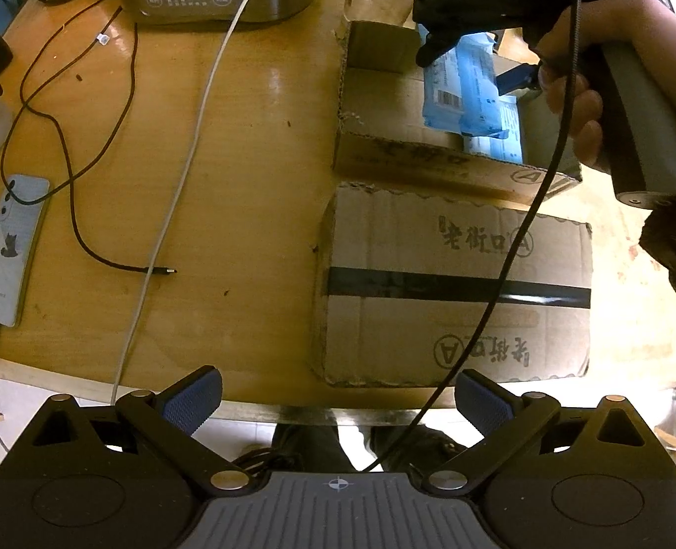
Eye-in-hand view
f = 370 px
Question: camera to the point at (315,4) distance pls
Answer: 357 mm.

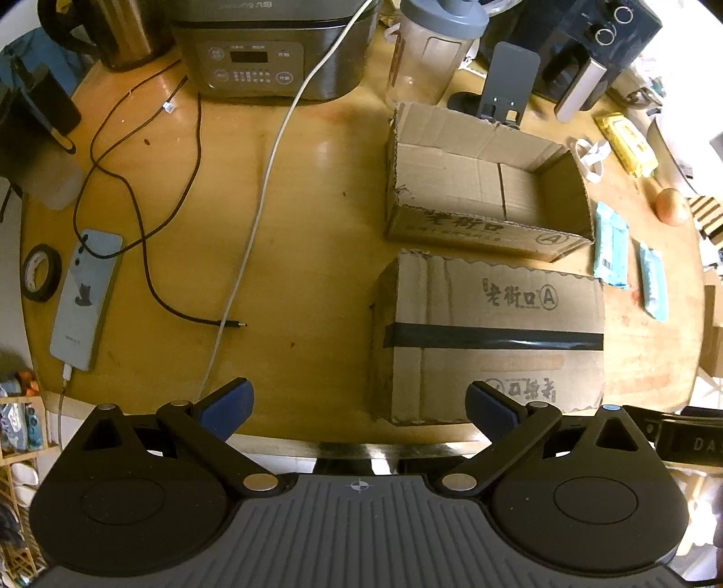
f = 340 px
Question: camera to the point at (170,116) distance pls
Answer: 344 mm.

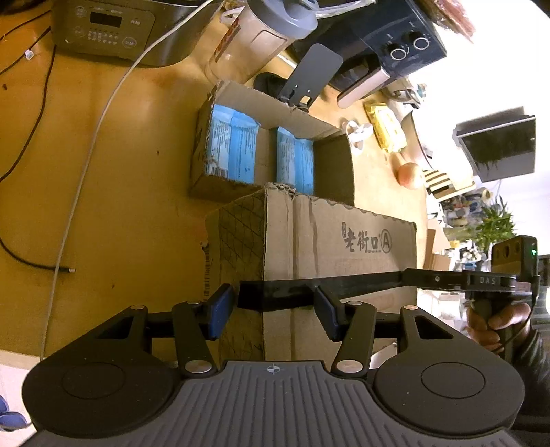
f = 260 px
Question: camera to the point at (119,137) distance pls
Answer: 256 mm.

